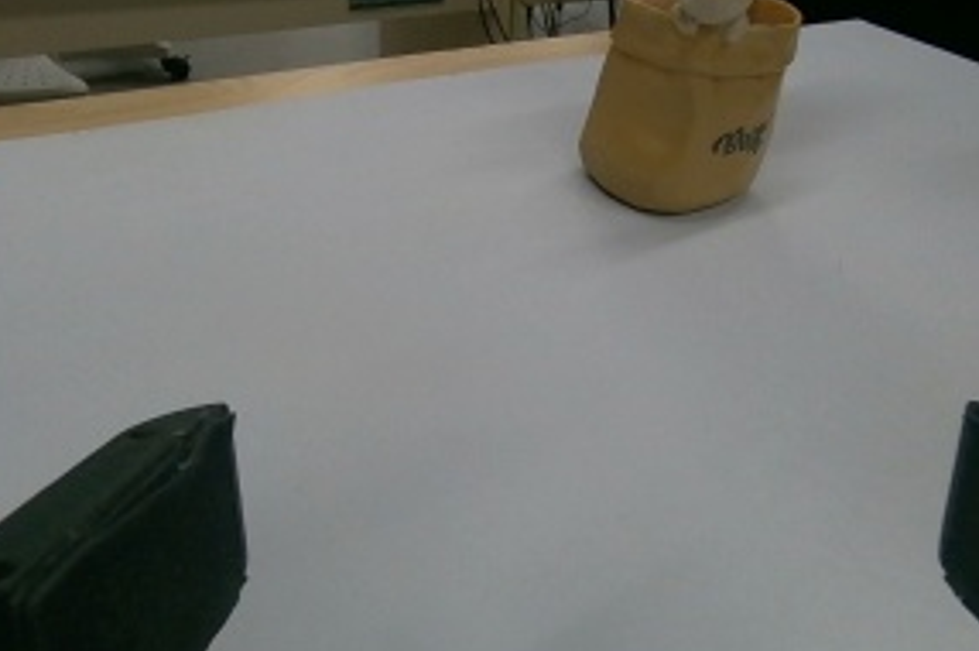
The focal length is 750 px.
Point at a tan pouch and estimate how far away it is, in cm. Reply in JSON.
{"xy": [682, 111], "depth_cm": 29.5}
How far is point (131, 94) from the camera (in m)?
0.419
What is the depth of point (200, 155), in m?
0.328
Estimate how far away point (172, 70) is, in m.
1.908
